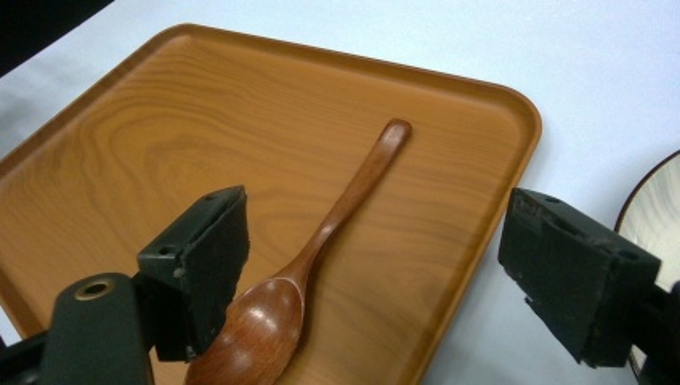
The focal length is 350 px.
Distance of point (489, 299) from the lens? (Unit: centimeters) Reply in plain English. The estimated depth of point (489, 299) from the camera is 15.6 cm.
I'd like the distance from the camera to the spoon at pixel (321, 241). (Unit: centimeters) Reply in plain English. The spoon at pixel (321, 241) sits 18.7 cm from the camera.
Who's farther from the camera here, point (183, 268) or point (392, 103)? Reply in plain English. Depth comparison of point (183, 268) and point (392, 103): the farther is point (392, 103).
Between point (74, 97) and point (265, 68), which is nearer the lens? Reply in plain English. Of point (265, 68) and point (74, 97), the one in front from the camera's view is point (265, 68).
